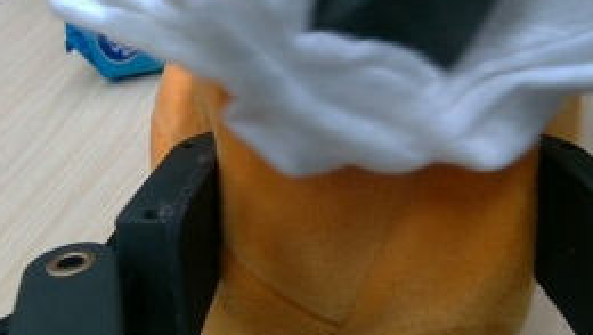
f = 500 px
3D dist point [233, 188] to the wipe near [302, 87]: 0.031 metres
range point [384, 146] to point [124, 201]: 0.216 metres
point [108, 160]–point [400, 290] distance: 0.236 metres
